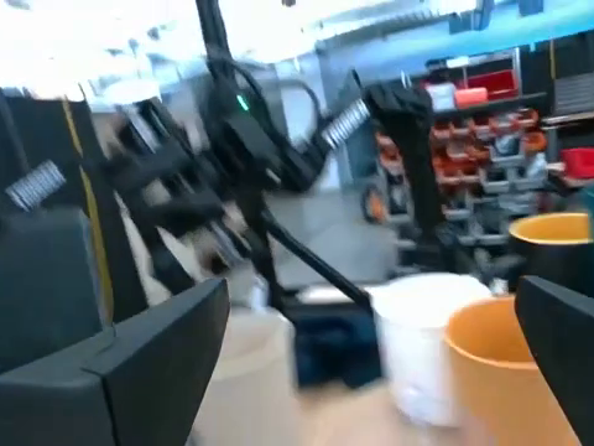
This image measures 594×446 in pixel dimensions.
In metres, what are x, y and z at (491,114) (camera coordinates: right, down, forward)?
(1.138, -0.632, 2.247)

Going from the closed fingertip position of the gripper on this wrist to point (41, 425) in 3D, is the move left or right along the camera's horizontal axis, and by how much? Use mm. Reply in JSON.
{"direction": "left", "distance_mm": 51}

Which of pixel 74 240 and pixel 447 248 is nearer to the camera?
pixel 447 248

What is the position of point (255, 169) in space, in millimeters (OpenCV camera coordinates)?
(-39, -52, 395)

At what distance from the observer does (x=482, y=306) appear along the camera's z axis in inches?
9.83

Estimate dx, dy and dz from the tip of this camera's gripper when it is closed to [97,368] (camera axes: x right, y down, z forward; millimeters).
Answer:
(-50, 2, -46)

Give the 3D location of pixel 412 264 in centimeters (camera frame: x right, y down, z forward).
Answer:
(21.0, 7.5, 71.1)

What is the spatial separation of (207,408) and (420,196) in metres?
0.517

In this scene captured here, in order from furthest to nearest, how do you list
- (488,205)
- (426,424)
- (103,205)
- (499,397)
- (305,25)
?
(305,25) → (103,205) → (488,205) → (426,424) → (499,397)

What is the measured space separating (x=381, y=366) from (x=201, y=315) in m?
0.503

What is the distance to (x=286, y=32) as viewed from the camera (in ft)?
16.361

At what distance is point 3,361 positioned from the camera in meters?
1.316

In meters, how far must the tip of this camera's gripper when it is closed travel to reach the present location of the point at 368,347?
0.500

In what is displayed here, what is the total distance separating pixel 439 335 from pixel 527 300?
7.87 inches

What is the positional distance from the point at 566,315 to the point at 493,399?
0.150m

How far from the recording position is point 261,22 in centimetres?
501.3

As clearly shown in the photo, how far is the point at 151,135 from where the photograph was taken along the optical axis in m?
0.391

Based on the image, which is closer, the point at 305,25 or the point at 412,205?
the point at 412,205

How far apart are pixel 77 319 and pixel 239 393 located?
4.089ft

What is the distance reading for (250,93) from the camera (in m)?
0.460

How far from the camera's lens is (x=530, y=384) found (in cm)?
19.3

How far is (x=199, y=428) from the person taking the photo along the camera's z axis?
256 millimetres

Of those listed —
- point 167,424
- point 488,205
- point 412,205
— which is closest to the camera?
point 167,424

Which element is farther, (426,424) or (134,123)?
(134,123)

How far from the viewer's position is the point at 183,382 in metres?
0.085

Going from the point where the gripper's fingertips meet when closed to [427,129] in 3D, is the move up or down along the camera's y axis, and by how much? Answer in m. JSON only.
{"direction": "up", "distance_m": 0.170}

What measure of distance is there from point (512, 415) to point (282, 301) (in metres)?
0.704
